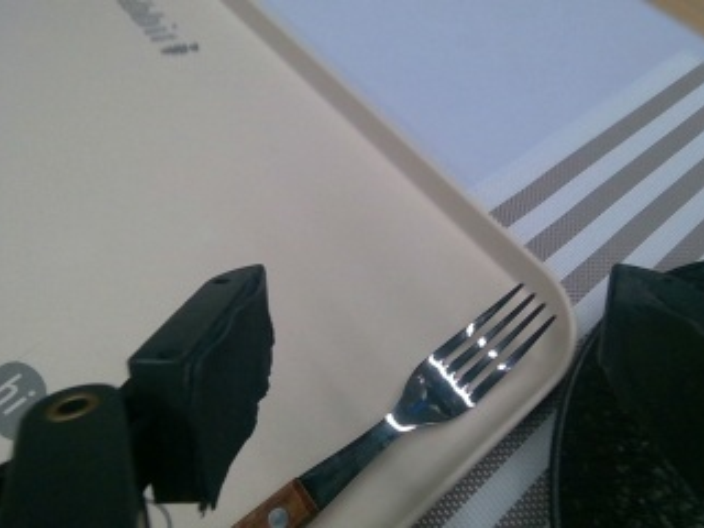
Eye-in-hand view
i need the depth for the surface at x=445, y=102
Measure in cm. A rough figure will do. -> It's roughly 26cm from the lens.
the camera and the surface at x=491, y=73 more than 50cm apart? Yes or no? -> no
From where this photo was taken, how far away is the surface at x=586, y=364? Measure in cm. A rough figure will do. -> Looks like 16cm.
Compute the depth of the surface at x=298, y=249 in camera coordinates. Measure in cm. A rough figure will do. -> Maybe 21cm.
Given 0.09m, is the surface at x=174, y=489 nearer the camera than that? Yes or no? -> yes
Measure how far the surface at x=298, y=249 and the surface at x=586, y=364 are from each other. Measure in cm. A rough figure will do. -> About 12cm.
